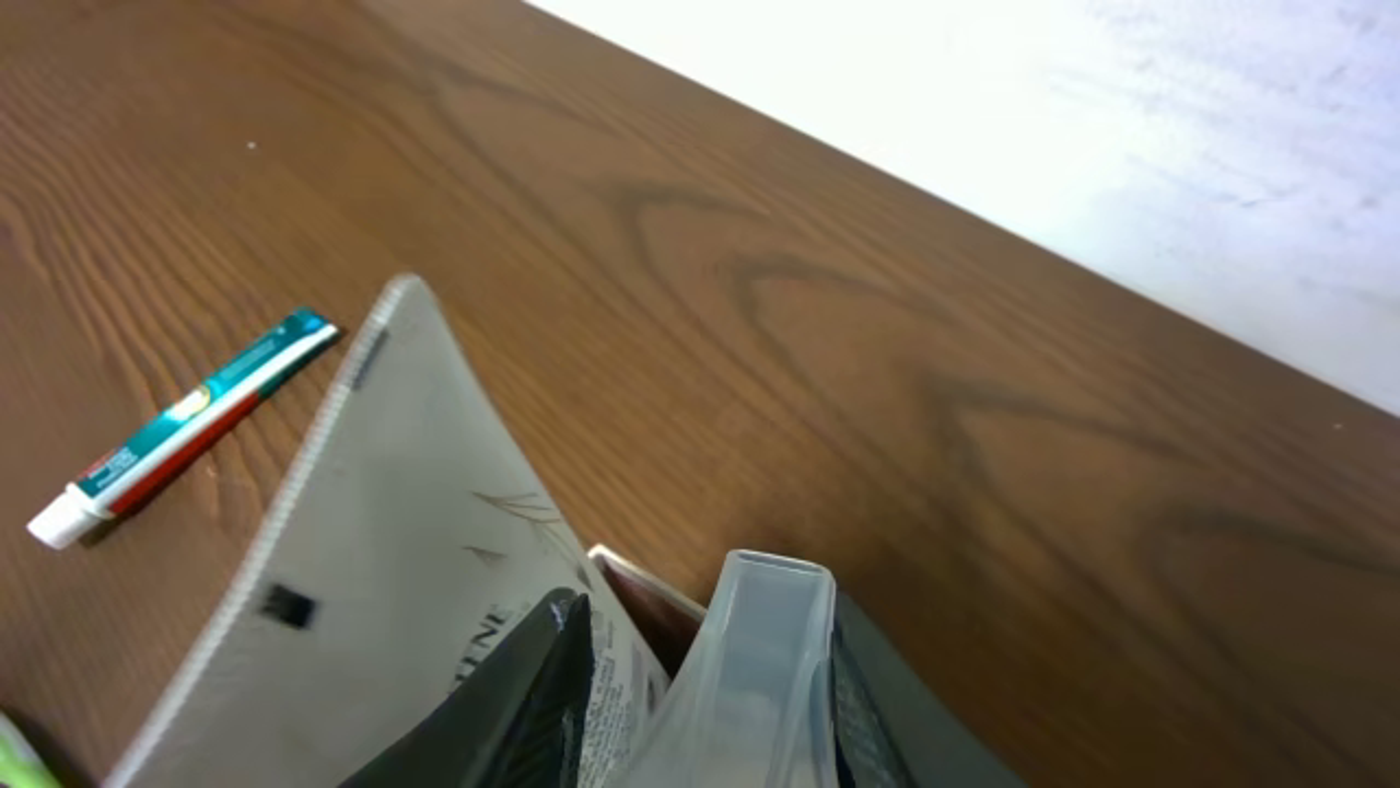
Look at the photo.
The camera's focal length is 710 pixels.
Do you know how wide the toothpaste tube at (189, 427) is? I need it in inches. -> 1.0
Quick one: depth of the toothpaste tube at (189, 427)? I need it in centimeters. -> 31.5
